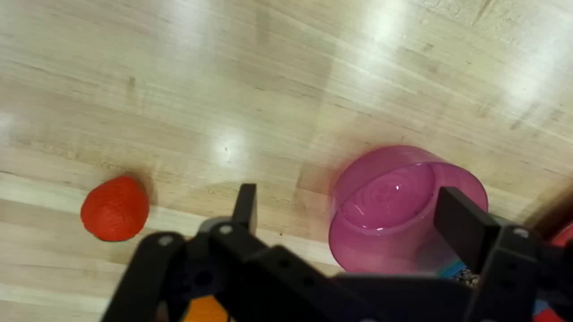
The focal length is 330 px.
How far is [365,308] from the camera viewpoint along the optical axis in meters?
0.072

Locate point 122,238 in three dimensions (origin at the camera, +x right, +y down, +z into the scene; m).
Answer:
(-0.116, 0.054, 0.233)

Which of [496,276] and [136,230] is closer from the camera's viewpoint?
[496,276]

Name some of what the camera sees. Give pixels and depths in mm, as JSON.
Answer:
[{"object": "ball", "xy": [115, 209], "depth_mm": 224}]

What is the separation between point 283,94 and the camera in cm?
23.0

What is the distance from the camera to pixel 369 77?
228mm

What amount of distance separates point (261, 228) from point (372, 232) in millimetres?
102

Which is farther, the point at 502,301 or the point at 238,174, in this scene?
the point at 238,174

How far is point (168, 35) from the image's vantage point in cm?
20.3

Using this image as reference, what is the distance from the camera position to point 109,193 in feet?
0.746

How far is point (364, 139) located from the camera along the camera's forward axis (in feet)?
0.833

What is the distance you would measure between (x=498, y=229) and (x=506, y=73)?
0.538 feet

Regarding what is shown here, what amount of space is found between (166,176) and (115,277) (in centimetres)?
13.2

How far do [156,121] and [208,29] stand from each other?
0.247 ft

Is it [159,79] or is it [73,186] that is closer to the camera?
[159,79]

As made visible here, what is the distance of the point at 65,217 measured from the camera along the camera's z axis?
0.270 metres

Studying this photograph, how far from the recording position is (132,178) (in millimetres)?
255

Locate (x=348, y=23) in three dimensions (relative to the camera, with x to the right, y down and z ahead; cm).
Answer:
(3.9, -8.8, 20.8)
